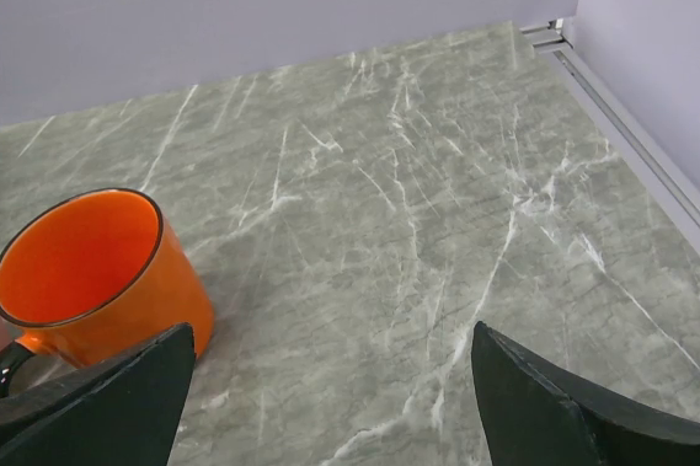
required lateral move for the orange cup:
Left.
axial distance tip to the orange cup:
102 millimeters.
